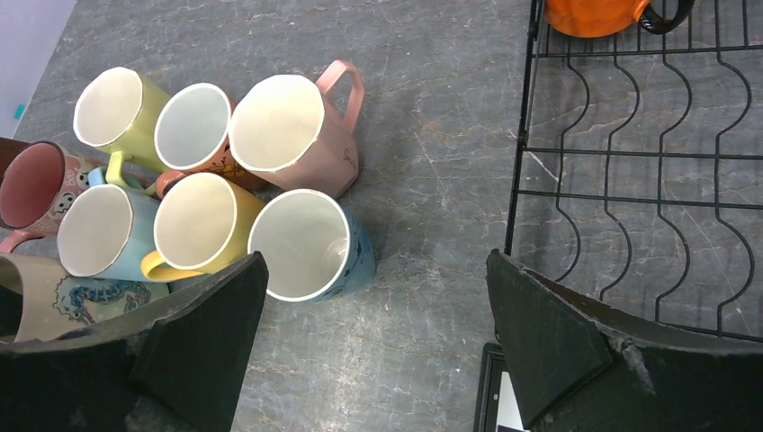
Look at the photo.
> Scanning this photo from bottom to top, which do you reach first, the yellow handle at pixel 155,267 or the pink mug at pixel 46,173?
the yellow handle
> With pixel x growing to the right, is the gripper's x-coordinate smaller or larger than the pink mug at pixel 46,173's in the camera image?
larger
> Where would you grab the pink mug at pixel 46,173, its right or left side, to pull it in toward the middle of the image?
right
